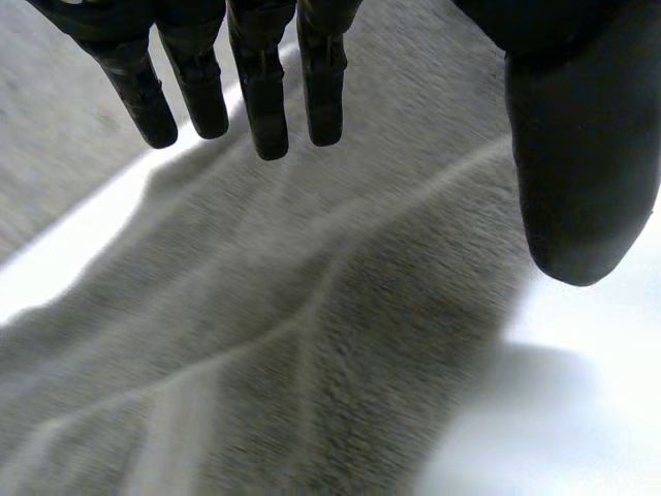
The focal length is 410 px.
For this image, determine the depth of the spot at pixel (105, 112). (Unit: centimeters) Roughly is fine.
63 centimeters
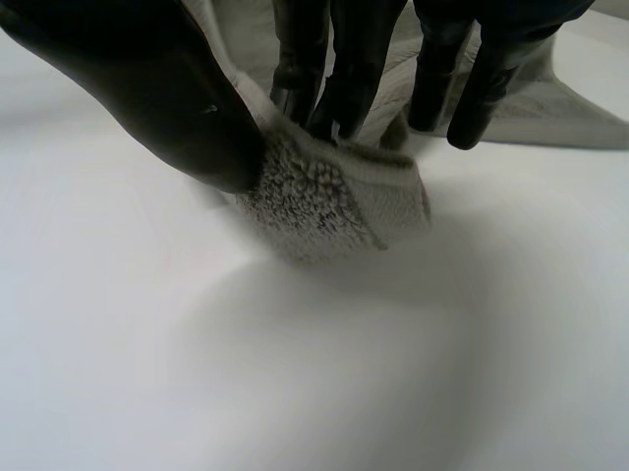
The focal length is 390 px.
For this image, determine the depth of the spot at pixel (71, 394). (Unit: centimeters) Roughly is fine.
21 centimeters
